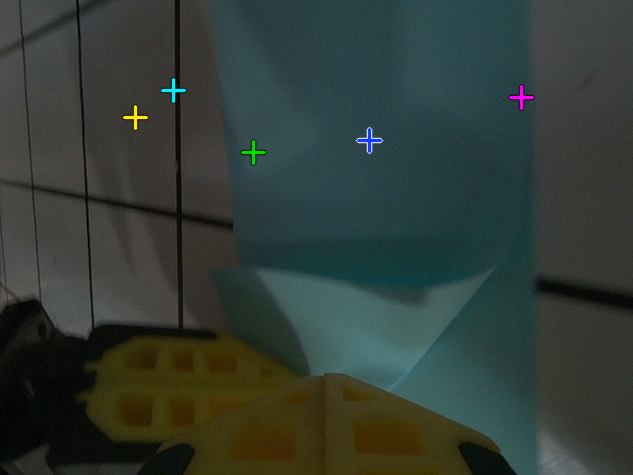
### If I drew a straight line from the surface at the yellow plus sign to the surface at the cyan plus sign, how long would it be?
3.5 centimeters

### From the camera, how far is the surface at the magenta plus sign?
8.9 centimeters

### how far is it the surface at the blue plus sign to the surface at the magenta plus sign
3.8 centimeters

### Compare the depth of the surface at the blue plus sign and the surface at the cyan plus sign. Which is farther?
The surface at the cyan plus sign

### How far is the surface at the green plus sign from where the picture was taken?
14.6 centimeters

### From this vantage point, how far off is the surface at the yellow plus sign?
19.8 centimeters

